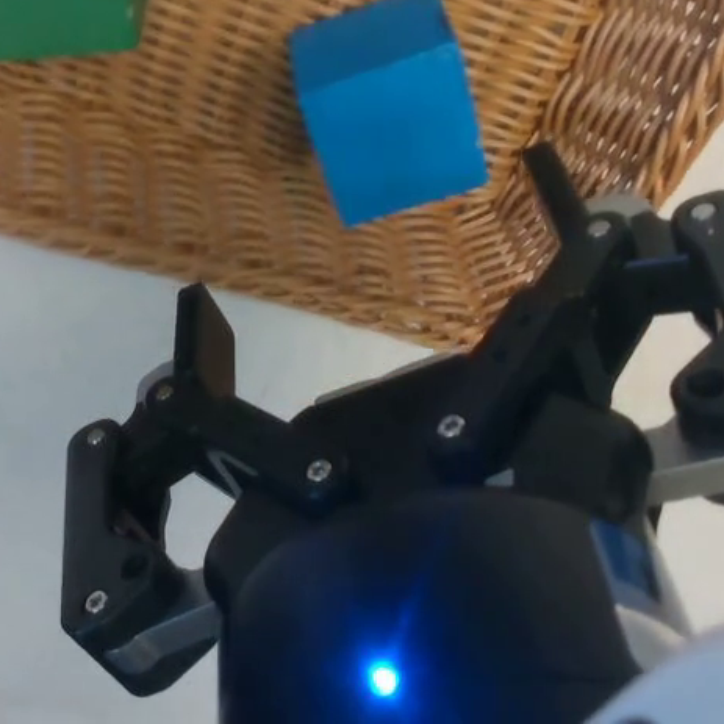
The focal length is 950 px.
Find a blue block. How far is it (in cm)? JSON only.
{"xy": [380, 68], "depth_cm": 27.4}
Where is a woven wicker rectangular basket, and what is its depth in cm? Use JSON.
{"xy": [161, 157], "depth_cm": 34.7}
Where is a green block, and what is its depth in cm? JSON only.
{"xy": [19, 16], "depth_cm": 27.0}
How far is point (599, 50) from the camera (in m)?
0.328
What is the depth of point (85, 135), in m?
0.340
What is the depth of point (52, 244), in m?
0.323
